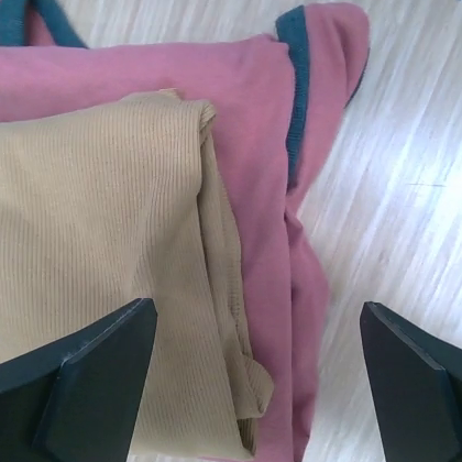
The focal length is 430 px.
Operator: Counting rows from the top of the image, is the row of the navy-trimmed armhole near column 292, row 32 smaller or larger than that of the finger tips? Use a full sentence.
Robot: The row number is smaller for the navy-trimmed armhole near column 292, row 32.
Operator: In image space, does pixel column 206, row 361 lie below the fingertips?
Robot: Yes.
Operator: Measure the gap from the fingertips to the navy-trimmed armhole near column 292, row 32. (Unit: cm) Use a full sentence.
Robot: The navy-trimmed armhole near column 292, row 32 is located 13.7 centimetres from the end effector's fingertips.
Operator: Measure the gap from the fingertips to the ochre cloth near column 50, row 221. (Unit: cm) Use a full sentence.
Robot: The ochre cloth near column 50, row 221 is located 9.0 centimetres from the end effector's fingertips.
